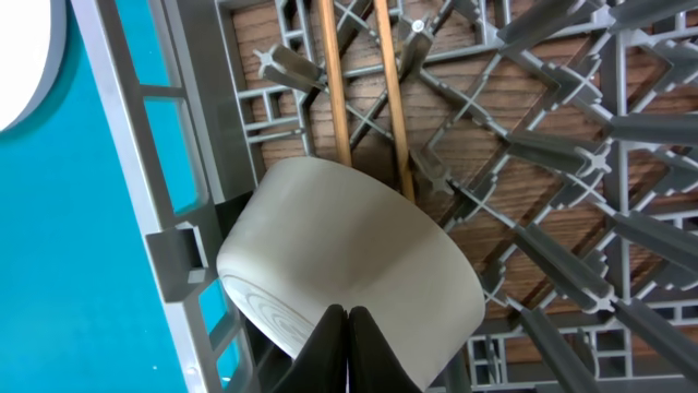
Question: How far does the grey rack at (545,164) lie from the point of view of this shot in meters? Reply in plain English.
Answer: Estimated at 0.148 meters.

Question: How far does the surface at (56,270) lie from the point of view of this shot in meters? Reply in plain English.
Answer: Estimated at 0.263 meters.

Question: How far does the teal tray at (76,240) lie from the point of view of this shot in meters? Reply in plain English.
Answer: Estimated at 0.255 meters.

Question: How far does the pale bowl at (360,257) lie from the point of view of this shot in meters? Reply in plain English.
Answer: Estimated at 0.119 meters.

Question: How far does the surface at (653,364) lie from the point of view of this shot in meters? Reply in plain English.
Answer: Estimated at 0.214 meters.

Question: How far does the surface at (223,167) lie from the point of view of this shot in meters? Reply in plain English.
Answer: Estimated at 0.179 meters.

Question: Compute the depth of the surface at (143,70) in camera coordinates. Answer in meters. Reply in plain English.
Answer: The surface at (143,70) sits about 0.220 meters away.

